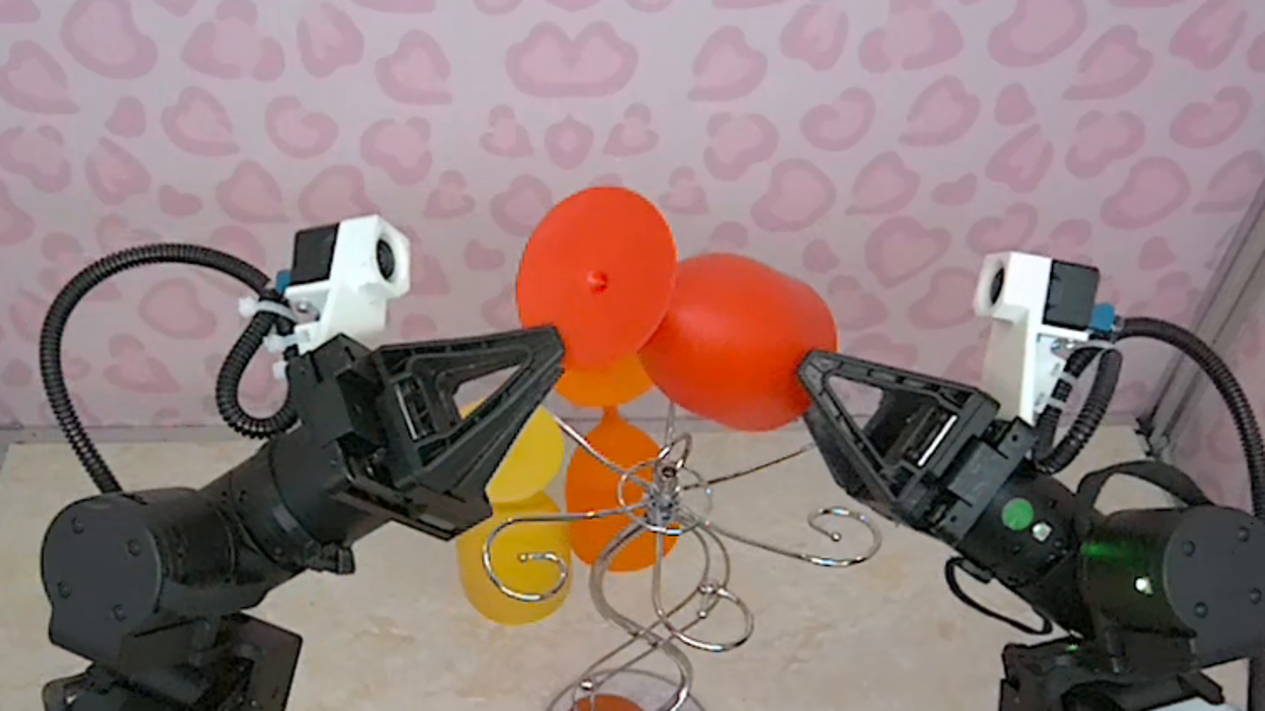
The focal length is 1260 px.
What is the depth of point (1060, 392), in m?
0.61
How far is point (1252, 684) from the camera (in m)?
0.58
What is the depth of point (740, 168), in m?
1.05
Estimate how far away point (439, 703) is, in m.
1.03
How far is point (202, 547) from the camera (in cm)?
50.7
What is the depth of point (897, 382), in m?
0.58
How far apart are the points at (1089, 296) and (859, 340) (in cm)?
60.5
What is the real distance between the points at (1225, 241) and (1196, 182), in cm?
7.7
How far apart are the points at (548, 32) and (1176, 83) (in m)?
0.50
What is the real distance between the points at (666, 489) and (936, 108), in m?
0.49
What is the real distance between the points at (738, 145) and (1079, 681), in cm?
58.7
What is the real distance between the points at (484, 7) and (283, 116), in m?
0.18
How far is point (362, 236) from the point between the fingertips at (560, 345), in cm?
11.1
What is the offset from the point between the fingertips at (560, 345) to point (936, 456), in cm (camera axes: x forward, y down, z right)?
5.4, 4.2, 17.5
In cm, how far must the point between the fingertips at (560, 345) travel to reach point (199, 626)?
19.3
